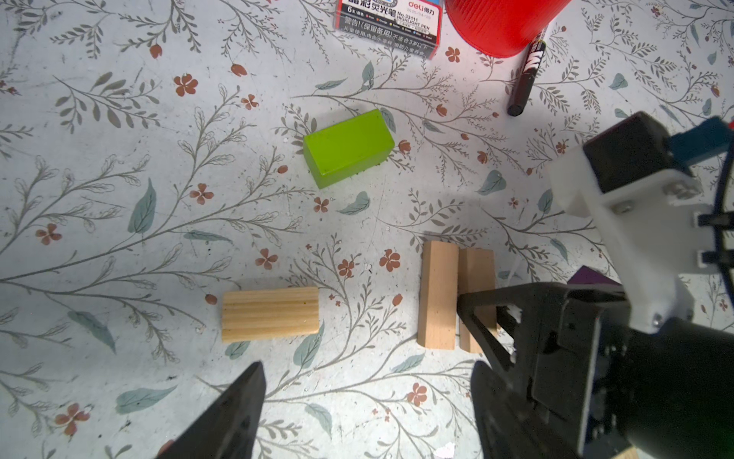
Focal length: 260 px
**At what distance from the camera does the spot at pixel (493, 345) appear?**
17cm from the camera.

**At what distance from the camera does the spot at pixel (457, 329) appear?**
21cm from the camera.

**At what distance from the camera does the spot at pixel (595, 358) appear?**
10cm from the camera.

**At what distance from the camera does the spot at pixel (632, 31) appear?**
33cm from the camera.

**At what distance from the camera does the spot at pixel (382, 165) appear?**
22cm from the camera.

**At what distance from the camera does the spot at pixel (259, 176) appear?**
19cm from the camera.

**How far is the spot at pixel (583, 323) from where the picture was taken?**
Roughly 11cm.

